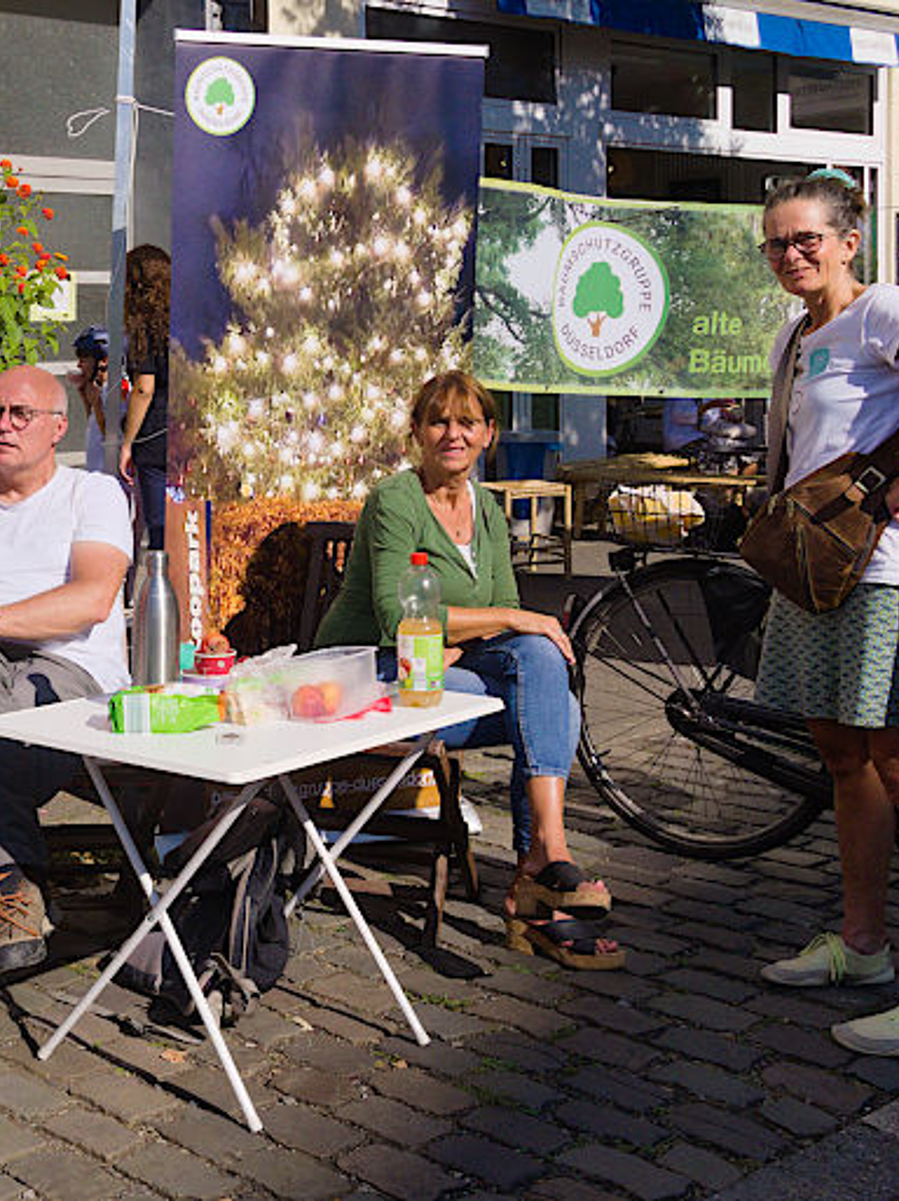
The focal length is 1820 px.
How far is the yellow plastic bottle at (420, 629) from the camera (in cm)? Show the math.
Edge pixels: (417, 552), (421, 707)
True span ≈ 36.6 cm
Span in pixels = √((421 − 417)² + (707 − 552)²) = 155 px
Depth = focal length × true span ÷ span in pixels = 1820 × 36.6 ÷ 155 = 429.8 cm
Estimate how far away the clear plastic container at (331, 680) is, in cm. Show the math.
Edge pixels: (280, 687), (382, 687)
True span ≈ 23.4 cm
Span in pixels = 382 − 280 = 102 px
Depth = focal length × true span ÷ span in pixels = 1820 × 23.4 ÷ 102 = 417.5 cm
